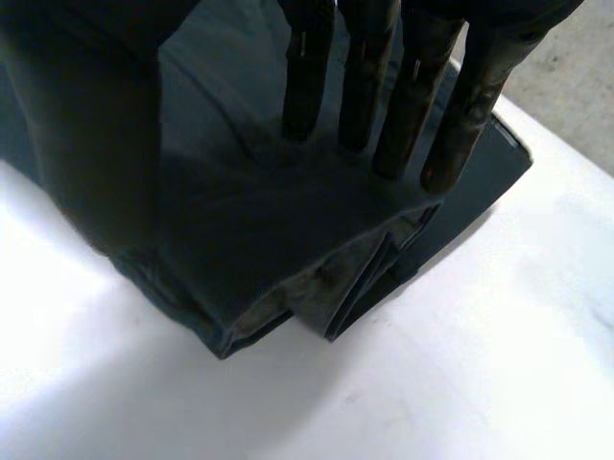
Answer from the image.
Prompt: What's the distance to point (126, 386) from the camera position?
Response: 12.8 cm

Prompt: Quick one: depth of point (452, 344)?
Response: 19.9 cm

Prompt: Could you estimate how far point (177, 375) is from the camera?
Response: 13.7 cm

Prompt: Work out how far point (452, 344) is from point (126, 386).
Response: 15.7 cm

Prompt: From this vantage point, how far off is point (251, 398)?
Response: 14.2 cm

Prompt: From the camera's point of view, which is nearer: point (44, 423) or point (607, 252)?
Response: Point (44, 423)

